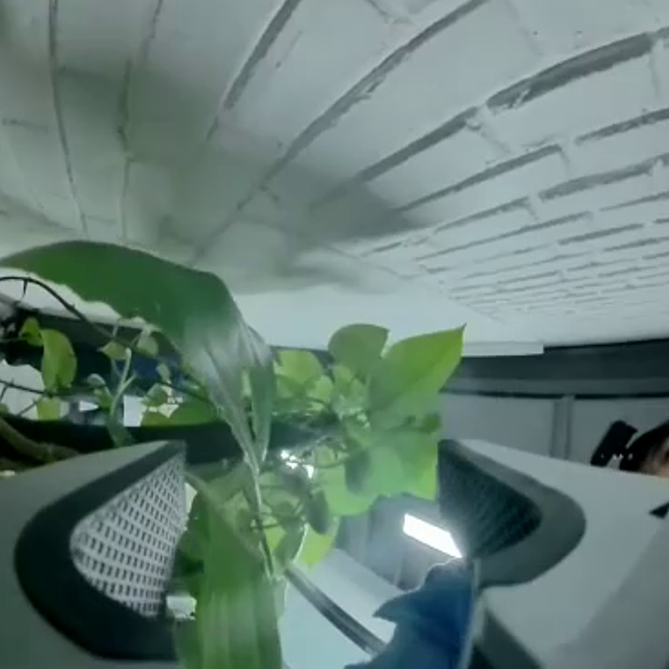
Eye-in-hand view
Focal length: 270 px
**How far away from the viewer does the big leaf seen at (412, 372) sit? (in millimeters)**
Somewhere near 428 mm.

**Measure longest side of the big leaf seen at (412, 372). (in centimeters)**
I'd say 18.2 cm.

